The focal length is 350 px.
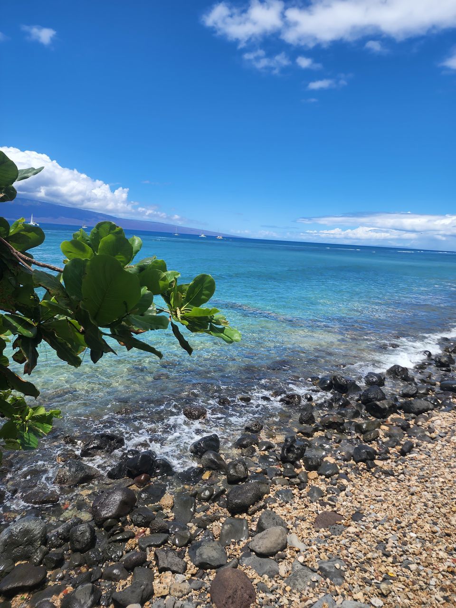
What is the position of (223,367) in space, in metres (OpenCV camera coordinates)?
(-0.13, 2.02, 11.03)

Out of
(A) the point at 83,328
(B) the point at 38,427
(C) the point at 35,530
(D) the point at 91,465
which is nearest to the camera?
(A) the point at 83,328

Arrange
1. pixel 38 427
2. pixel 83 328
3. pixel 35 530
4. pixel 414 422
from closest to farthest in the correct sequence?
pixel 83 328
pixel 38 427
pixel 35 530
pixel 414 422

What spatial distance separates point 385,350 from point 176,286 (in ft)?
45.9

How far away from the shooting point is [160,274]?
113 centimetres

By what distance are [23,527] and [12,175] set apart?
197 inches

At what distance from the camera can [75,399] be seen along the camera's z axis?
8.38 meters

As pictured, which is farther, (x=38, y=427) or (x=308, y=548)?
(x=308, y=548)

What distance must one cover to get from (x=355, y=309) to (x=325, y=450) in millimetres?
16269

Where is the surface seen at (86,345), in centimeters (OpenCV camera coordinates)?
(-48, 14, 116)

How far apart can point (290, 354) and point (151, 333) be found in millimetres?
6067

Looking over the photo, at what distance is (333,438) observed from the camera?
719cm

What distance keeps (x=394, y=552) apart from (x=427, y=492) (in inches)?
61.4

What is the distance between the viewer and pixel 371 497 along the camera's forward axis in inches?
206

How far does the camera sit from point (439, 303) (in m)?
25.8

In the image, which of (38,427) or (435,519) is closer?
(38,427)

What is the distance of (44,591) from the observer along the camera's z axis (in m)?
3.85

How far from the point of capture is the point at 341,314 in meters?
20.0

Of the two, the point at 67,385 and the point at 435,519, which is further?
the point at 67,385

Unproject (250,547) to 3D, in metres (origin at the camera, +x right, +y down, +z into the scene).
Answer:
(0.27, 3.01, 4.29)

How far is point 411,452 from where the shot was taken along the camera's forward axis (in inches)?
259

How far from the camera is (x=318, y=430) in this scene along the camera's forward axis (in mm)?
7484

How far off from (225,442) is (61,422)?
3.50m
